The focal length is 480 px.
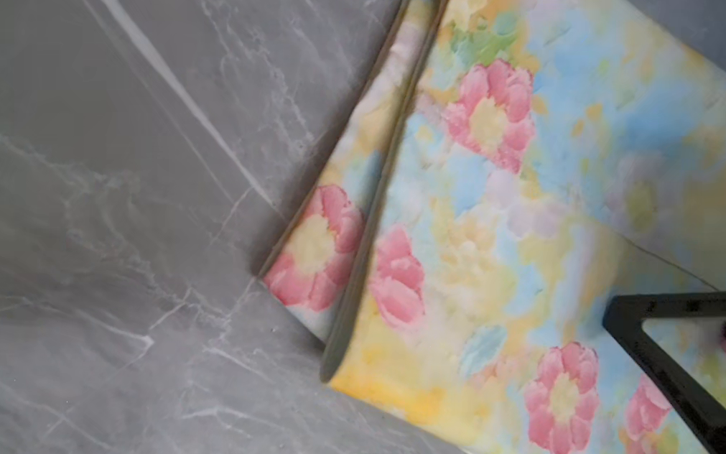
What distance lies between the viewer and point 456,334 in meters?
0.209

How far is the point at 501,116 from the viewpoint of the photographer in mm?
231

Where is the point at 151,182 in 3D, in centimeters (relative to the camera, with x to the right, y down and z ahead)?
(-7.5, -1.5, 16.0)

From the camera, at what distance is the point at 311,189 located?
193 mm

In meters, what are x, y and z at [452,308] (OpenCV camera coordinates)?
(0.034, 0.032, 0.209)

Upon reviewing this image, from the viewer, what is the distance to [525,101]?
0.237 meters

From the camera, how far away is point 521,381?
0.225 metres

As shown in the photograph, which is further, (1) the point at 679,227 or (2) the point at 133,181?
(1) the point at 679,227

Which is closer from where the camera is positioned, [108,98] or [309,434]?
[108,98]

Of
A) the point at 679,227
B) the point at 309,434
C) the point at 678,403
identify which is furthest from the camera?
the point at 679,227

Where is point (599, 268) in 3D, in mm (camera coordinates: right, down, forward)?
(105, 20, 255)

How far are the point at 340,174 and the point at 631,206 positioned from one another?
0.499 feet

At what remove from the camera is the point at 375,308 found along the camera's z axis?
18.9cm

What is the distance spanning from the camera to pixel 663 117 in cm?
27.4

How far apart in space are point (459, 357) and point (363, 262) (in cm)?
5.7

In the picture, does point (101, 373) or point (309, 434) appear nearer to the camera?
point (101, 373)

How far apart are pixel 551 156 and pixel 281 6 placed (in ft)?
0.438

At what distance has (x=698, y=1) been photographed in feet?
1.071

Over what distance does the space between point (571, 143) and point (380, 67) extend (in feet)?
0.318

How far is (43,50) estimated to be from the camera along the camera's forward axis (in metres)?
0.146

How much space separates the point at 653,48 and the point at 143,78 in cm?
23.2

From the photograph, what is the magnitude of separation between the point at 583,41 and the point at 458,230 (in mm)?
99

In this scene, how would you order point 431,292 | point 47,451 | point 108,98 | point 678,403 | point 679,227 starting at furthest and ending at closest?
1. point 679,227
2. point 678,403
3. point 431,292
4. point 108,98
5. point 47,451
